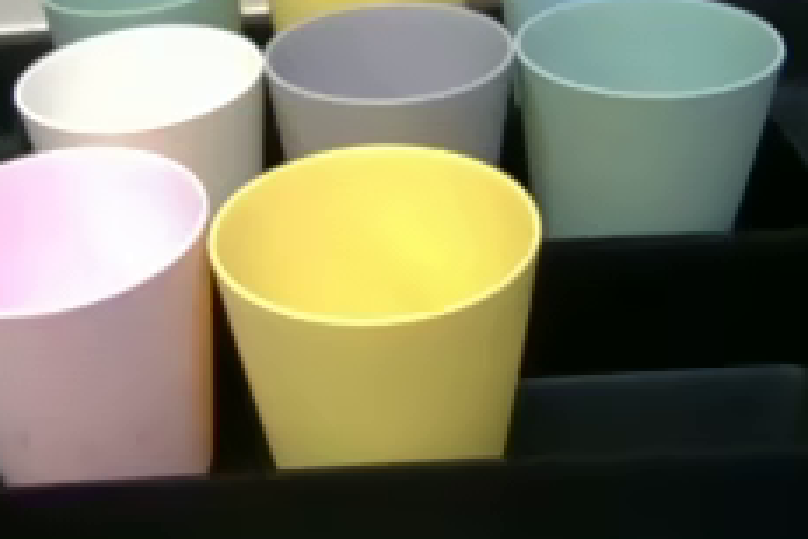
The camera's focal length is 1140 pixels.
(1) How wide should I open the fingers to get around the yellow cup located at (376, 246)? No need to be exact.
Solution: 8 cm.
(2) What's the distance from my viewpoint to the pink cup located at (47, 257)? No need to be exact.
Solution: 34 cm.
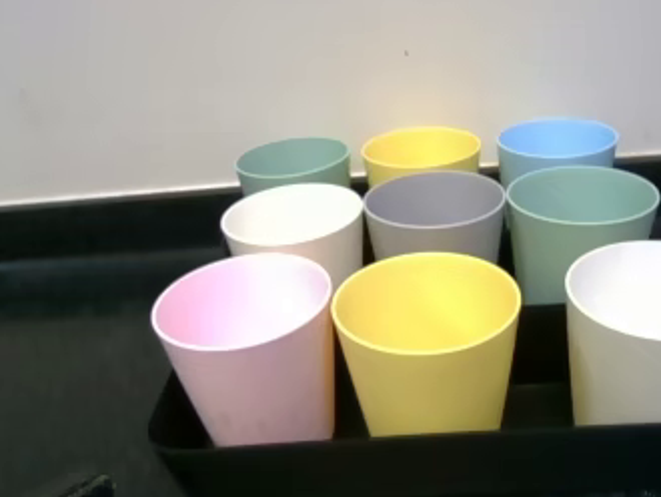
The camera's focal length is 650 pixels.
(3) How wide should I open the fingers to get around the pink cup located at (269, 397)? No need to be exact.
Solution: 7 cm.
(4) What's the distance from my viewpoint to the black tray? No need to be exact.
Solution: 30 cm.
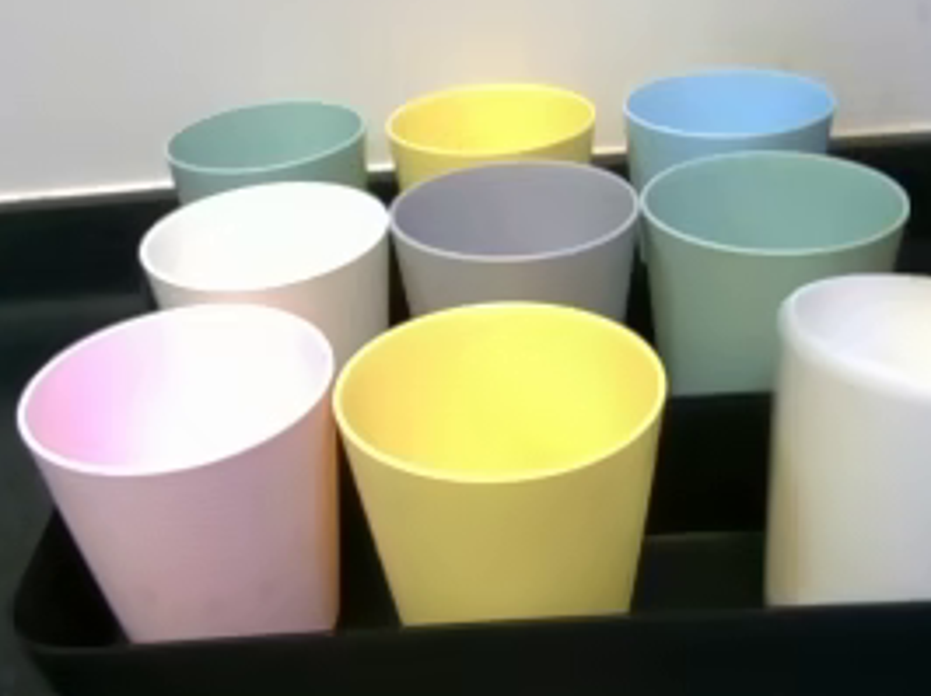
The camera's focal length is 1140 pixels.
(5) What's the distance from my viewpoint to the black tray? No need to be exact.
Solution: 30 cm.
